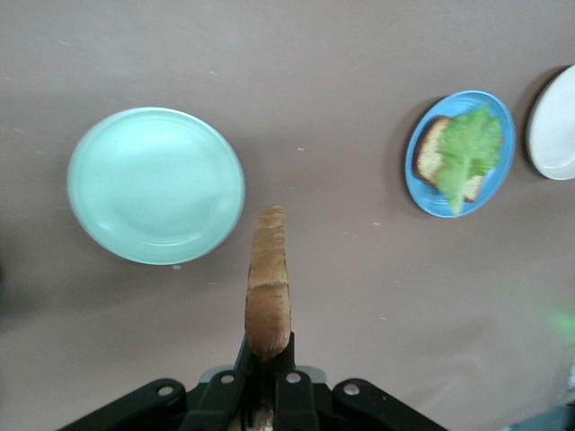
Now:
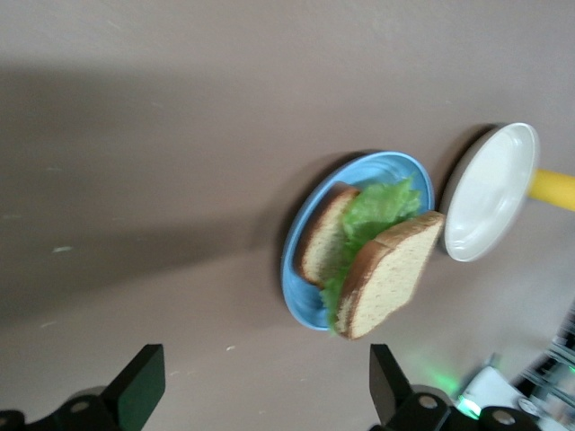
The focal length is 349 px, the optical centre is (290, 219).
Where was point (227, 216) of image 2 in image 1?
[372, 137]
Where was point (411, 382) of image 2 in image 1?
[529, 302]
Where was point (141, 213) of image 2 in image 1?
[331, 134]
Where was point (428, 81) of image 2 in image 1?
[497, 43]
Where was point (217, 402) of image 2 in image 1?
[369, 264]
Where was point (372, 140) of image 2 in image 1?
[458, 88]
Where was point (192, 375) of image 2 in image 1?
[355, 239]
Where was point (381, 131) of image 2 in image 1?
[464, 81]
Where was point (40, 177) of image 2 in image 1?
[294, 116]
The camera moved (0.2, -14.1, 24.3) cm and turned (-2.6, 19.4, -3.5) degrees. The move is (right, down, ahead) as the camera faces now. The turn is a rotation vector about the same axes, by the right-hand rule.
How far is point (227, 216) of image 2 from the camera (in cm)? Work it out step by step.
Same point in image 1: (372, 137)
Lens distortion: small
With the camera's turn undone = (372, 137) rotated by (2.6, -19.4, 3.5) degrees = (258, 124)
Parallax in y = 124 - 216 = -92 px
Pixels from centre = 124 - 219 = -95 px
Depth = (focal length * move down - pixels from centre * move ahead) / parallax = (349 * (-14.1) - (-95) * 24.3) / (-92) = (-4920.9 - (-2308.5)) / (-92) = -2612.4 / (-92) = 28.4 cm
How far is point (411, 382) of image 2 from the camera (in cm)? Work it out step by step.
Same point in image 1: (529, 302)
Lens distortion: small
With the camera's turn undone = (529, 302) rotated by (2.6, -19.4, 3.5) degrees = (378, 284)
Parallax in y = 284 - 382 = -98 px
Pixels from centre = 284 - 219 = 65 px
Depth = (focal length * move down - pixels from centre * move ahead) / parallax = (349 * (-14.1) - 65 * 24.3) / (-98) = (-4920.9 - 1579.5) / (-98) = -6500.4 / (-98) = 66.3 cm
